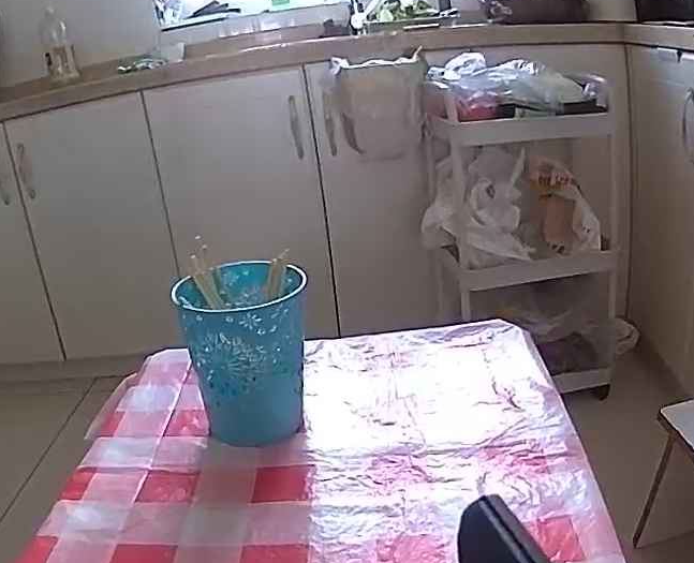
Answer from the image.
Which is nearer to the camera, would you say: the spot at (337, 199) or the spot at (109, 56)? spot at (337, 199)
Compute the depth of the spot at (478, 247) in camera coordinates. In feet, please. 4.1
Does the spot at (158, 60) lie farther from the camera than the spot at (550, 364)? True or false? True.
how far the spot at (109, 56) from the spot at (478, 247)
In feet, please. 4.3
Now find how far the spot at (158, 60) is from the spot at (34, 282). In feet, please. 2.4
Estimate the true distance between the spot at (33, 138) and the spot at (550, 364). In feet, please. 4.3
What depth would a depth sensor at the camera report for the spot at (33, 138), in feet? 4.7
Depth reading at the spot at (34, 282), in feet? 5.2
